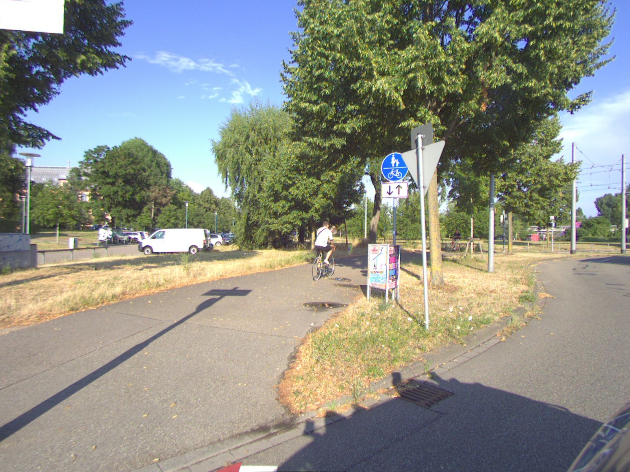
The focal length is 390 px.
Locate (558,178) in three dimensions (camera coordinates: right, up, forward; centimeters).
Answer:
(1584, 361, 2595)

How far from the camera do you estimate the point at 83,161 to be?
216ft

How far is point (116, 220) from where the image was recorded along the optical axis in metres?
66.6

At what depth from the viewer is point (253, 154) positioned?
2562 centimetres

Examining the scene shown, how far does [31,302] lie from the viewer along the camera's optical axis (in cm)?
710

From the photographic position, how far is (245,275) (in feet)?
40.7

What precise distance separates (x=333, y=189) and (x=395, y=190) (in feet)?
47.0

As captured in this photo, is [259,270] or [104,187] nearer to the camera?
[259,270]

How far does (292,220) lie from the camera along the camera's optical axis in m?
22.9

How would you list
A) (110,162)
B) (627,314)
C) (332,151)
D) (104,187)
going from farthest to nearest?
(110,162) → (104,187) → (332,151) → (627,314)

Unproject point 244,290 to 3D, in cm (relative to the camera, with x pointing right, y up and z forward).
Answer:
(-173, -128, 952)

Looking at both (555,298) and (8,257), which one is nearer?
(555,298)

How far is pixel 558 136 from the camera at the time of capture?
25.9m

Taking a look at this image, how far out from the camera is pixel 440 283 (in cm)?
1052

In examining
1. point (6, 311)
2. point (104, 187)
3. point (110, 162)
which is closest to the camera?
point (6, 311)

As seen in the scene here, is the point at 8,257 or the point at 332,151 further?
the point at 8,257

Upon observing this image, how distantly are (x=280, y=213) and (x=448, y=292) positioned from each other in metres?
19.8

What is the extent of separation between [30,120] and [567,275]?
16844mm

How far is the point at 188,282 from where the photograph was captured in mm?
10293

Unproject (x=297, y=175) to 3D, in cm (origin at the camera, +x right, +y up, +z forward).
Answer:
(-102, 338, 2258)

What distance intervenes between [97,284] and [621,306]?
11731 millimetres

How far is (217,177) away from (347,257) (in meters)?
12.3

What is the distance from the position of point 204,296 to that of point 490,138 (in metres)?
9.41
